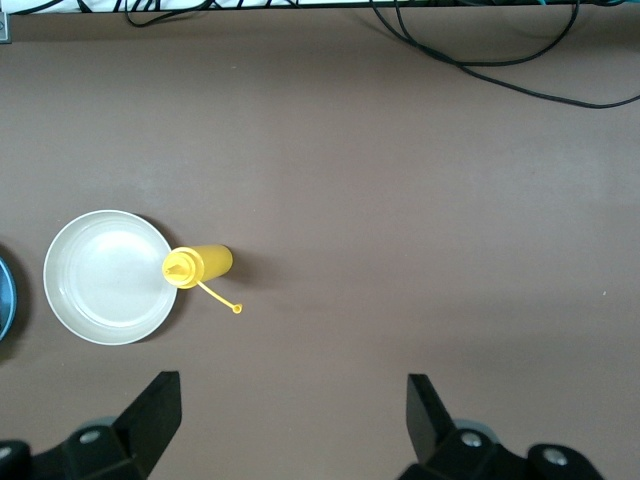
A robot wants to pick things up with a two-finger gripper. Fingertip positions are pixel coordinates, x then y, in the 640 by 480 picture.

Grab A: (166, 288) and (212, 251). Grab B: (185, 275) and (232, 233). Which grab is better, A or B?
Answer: A

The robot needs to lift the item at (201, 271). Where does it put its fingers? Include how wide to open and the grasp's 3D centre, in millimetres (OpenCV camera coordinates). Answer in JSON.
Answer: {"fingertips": [[171, 244], [211, 304]], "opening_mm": 84, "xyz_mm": [-153, 38, 452]}

